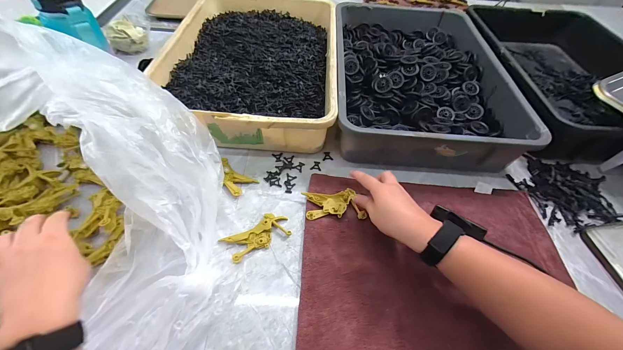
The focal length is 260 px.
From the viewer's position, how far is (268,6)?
0.736 m

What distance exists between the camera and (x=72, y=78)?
1.073ft

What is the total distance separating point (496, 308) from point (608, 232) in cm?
34.4

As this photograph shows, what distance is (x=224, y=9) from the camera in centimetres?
72.7

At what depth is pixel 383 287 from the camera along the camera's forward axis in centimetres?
37.0

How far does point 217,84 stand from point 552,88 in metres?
0.816

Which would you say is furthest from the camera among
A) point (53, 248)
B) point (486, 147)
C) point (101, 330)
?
point (486, 147)

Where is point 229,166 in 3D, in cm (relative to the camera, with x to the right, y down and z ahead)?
(-15.0, -1.5, 47.9)

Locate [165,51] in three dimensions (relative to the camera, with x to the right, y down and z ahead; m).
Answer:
(-0.294, -0.248, 0.526)

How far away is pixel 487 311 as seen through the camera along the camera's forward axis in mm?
305

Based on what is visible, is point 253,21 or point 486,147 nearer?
point 486,147

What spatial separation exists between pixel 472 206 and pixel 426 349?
9.71 inches

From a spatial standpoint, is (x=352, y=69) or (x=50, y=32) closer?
(x=50, y=32)

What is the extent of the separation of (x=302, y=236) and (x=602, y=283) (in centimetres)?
46.2

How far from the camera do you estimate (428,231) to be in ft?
1.042

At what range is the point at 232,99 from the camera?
518 millimetres

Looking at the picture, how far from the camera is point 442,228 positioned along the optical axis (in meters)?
0.323

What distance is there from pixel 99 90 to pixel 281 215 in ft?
0.986

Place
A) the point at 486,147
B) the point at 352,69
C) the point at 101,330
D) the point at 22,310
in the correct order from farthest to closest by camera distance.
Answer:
the point at 352,69 > the point at 486,147 > the point at 101,330 > the point at 22,310

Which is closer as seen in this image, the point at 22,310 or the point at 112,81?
the point at 22,310

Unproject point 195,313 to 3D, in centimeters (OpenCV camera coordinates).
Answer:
(-13.9, 16.6, 31.3)

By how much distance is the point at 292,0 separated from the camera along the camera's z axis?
73.1 cm

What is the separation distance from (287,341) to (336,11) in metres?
0.745
